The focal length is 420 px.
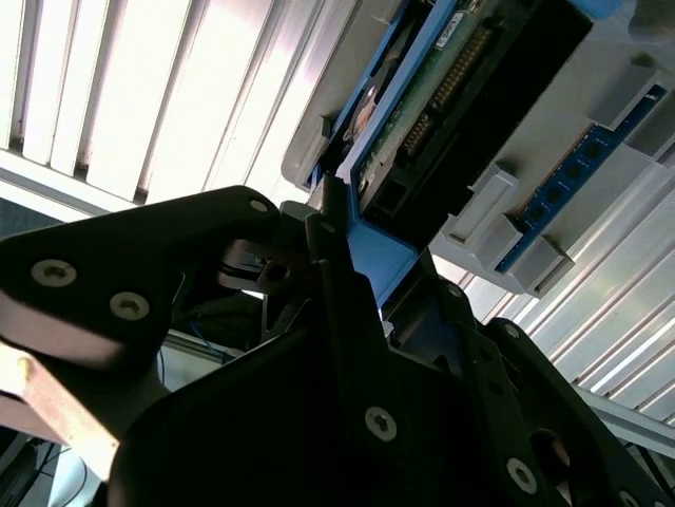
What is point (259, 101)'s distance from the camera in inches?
9.85

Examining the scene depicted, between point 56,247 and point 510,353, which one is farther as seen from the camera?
point 510,353

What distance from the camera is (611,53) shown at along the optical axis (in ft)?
0.751

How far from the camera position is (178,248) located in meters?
0.085

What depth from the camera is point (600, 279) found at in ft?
1.045

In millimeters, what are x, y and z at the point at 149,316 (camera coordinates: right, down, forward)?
(-30, 10, 67)

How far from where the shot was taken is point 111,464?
2.12 inches

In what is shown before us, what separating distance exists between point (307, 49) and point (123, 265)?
0.201m

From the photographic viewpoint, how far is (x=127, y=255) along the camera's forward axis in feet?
0.251

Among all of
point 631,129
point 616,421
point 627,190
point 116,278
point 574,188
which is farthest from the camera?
point 616,421

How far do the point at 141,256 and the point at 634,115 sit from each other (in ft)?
0.854

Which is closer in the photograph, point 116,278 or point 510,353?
point 116,278

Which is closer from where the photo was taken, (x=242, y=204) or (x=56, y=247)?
(x=56, y=247)

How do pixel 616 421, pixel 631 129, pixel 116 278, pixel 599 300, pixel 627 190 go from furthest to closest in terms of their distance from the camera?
pixel 616 421
pixel 599 300
pixel 627 190
pixel 631 129
pixel 116 278

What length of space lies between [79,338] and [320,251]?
0.053 metres

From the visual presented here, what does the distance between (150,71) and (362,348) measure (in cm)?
23.4

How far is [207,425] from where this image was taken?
2.38 inches

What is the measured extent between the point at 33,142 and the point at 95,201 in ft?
0.162

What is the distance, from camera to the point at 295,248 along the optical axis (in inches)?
4.31

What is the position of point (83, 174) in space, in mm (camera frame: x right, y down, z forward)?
(-168, -51, 275)

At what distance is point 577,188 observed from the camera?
9.67 inches

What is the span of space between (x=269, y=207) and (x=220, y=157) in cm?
17.5

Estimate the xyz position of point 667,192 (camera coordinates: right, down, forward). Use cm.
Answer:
(22.6, -4.0, 28.2)
